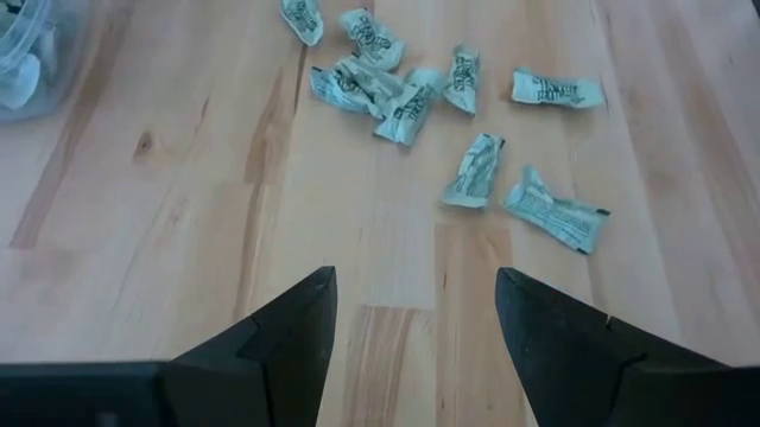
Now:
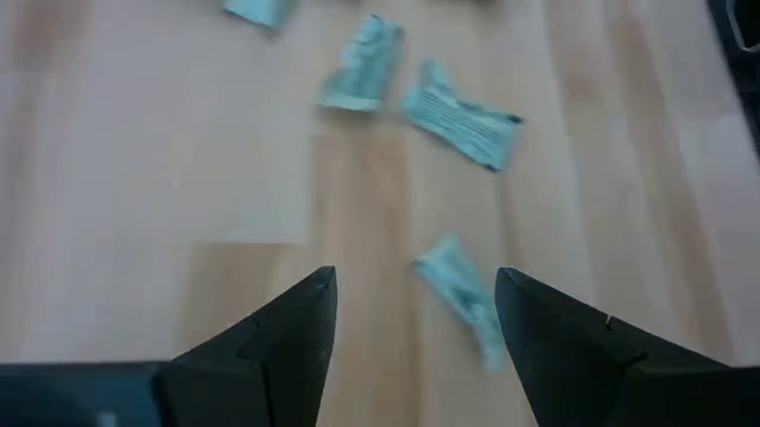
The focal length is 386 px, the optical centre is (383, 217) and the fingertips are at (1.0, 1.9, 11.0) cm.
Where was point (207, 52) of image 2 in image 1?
[363, 165]
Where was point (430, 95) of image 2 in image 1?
[529, 194]
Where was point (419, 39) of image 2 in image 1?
[520, 149]
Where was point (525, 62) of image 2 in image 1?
[611, 162]
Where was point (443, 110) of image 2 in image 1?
[540, 205]
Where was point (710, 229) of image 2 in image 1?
out of view
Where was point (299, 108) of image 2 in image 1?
[427, 205]
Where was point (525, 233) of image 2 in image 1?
[615, 303]
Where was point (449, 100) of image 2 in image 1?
[545, 197]
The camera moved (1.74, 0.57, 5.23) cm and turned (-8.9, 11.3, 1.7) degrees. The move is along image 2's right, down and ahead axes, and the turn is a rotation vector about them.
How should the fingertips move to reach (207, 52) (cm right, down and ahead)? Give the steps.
Same point in image 1: (363, 165)
Lens distortion: small
Corrected for the turn = (363, 165) rotated by (8.9, -11.3, -1.7) degrees = (280, 101)
Disparity in x = 280 - 207 = 73 px
Pixels from centre = 280 - 383 = -103 px
Depth = (focal length * move right - pixels from centre * move ahead) / disparity = (386 * 1.74 - (-103) * 5.23) / 73 = (671.64 - (-538.69)) / 73 = 1210.33 / 73 = 16.6 cm
Right of the camera ~ -7.7 cm
Down from the camera ~ -7.2 cm
Offset = (right, down, depth) - fingertips = (-7.7, -7.2, 16.6) - (1.0, 1.9, 11.0) = (-8.7, -9.1, 5.6) cm
Between the fingers? no
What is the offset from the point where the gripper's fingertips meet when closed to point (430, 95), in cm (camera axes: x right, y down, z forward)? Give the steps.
Same point in image 1: (529, 194)
Lens distortion: small
Corrected for the turn = (529, 194) rotated by (8.9, -11.3, -1.7) degrees = (448, 132)
Disparity in y = 132 - 95 = 37 px
Pixels from centre = 132 - 217 = -85 px
Depth = (focal length * move down - pixels from centre * move ahead) / disparity = (386 * 0.57 - (-85) * 5.23) / 37 = (220.02 - (-444.55)) / 37 = 664.57 / 37 = 18.0 cm
Right of the camera = (x - centre x) * depth / focal length = (430 - 383) * 18.0 / 386 = 2.2 cm
Down from the camera = (y - centre y) * depth / focal length = (95 - 217) * 18.0 / 386 = -5.7 cm
Offset = (right, down, depth) - fingertips = (2.2, -5.7, 18.0) - (1.0, 1.9, 11.0) = (1.2, -7.6, 7.0) cm
Between the fingers? no
